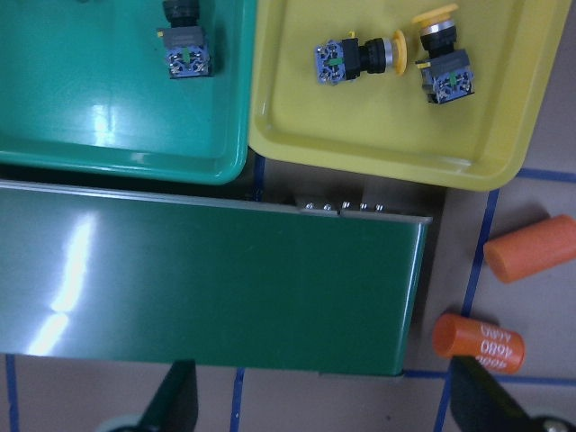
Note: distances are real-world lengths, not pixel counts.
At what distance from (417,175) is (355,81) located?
0.341 ft

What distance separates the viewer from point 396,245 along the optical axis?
357 millimetres

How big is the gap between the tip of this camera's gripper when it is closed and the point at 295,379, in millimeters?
328

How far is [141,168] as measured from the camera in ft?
1.21

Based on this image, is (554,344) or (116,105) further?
(554,344)

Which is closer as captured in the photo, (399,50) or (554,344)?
(399,50)

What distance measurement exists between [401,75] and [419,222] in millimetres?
141

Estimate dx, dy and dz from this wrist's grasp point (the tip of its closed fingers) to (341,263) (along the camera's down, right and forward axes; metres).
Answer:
(-0.017, 0.032, 0.198)

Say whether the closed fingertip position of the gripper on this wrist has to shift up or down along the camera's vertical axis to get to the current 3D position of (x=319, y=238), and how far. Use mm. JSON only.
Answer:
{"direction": "up", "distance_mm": 38}

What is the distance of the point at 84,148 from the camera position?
382 millimetres

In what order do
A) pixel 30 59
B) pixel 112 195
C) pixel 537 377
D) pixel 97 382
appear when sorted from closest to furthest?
1. pixel 112 195
2. pixel 30 59
3. pixel 97 382
4. pixel 537 377

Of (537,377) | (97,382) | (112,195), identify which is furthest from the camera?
(537,377)

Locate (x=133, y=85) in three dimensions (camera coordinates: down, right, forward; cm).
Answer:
(-11.7, -14.0, 37.5)

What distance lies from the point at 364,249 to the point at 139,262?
188 millimetres

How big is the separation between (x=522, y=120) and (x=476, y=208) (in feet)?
0.31

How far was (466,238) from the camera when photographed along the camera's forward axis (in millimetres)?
434

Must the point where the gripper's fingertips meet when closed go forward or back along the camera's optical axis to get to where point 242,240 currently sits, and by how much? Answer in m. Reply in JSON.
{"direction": "forward", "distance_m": 0.188}

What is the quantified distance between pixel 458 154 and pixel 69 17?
0.37 metres

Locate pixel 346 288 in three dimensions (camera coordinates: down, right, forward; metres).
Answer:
(0.063, 0.050, 0.365)

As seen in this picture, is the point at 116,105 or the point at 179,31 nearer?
the point at 179,31

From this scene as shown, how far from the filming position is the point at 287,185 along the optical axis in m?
0.41

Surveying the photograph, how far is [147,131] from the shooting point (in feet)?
1.26

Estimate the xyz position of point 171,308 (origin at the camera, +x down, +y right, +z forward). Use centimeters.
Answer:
(7.9, -10.2, 36.0)

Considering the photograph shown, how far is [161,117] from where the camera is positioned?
1.254 feet

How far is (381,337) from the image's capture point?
0.38m

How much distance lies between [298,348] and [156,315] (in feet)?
0.42

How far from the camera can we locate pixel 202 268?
1.157 feet
